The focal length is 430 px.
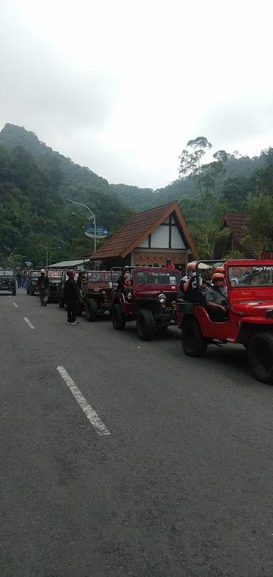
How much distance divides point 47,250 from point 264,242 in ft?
183

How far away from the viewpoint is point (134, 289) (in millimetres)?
11375

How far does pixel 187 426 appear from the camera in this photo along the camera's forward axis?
450 cm

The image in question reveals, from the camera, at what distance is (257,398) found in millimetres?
5512

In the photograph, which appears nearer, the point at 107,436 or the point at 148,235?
the point at 107,436

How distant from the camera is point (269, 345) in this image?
19.8ft

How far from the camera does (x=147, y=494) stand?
3.15m

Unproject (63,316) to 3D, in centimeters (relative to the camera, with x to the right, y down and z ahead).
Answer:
(-262, 102, 1547)

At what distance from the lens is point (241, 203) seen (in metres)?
51.7

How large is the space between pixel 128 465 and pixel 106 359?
4.35 meters

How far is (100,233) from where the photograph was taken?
3164 centimetres

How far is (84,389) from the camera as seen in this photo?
586 centimetres

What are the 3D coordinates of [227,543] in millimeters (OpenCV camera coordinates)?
(542, 1526, 2570)

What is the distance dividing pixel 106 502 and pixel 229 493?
2.98 ft

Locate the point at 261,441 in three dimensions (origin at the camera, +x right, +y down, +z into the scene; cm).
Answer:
(120, 147, 413)

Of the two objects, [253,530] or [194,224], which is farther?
[194,224]

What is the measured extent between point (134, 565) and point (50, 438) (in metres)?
2.00

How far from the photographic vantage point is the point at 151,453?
386 cm

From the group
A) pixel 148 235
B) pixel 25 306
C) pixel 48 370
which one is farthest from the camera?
pixel 148 235

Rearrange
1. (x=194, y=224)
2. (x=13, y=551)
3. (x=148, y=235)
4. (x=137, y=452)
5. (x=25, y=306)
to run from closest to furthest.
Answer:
1. (x=13, y=551)
2. (x=137, y=452)
3. (x=25, y=306)
4. (x=148, y=235)
5. (x=194, y=224)

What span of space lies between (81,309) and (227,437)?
44.2 ft

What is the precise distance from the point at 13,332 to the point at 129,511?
903 centimetres
